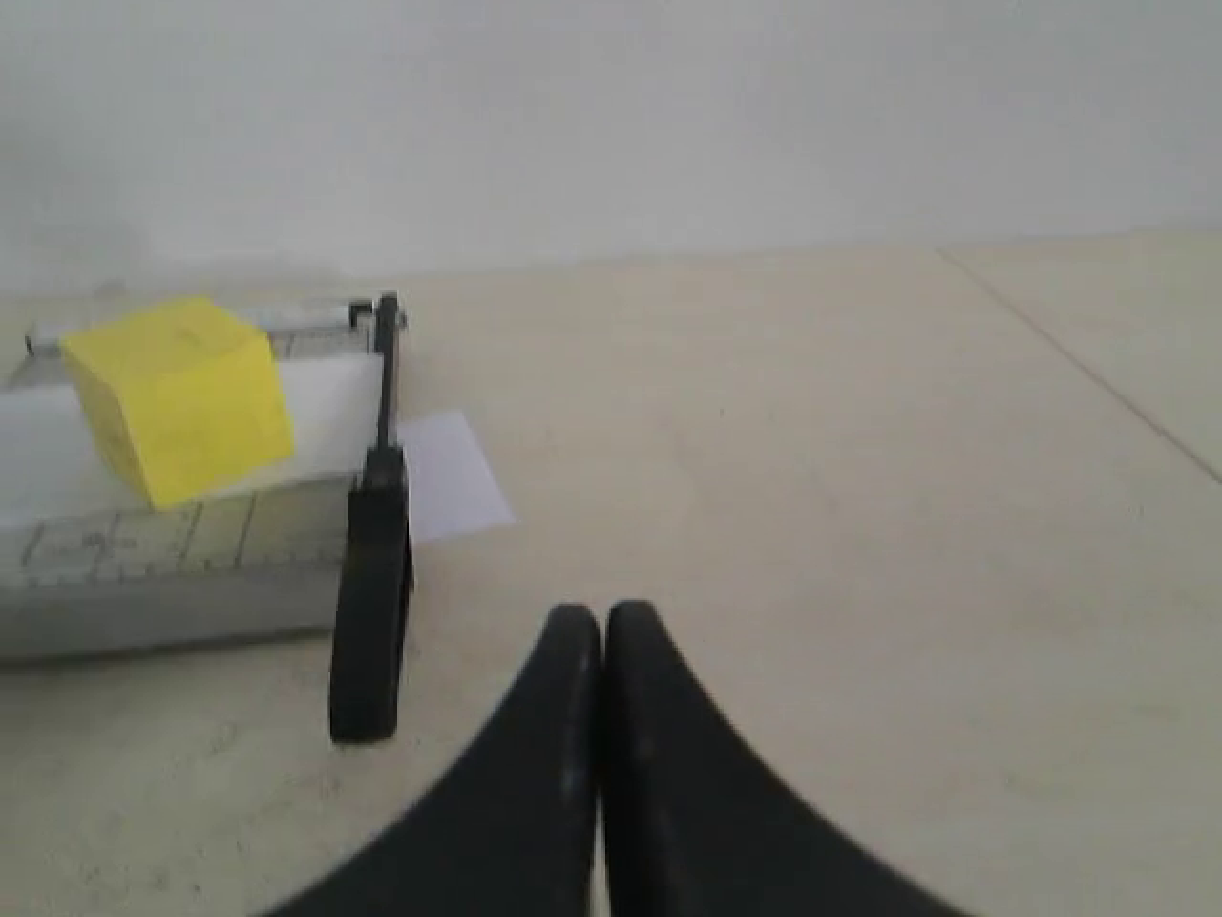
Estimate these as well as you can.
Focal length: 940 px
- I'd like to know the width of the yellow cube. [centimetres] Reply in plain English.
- 8.1 cm wide.
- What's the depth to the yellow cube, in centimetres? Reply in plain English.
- About 36.5 cm.
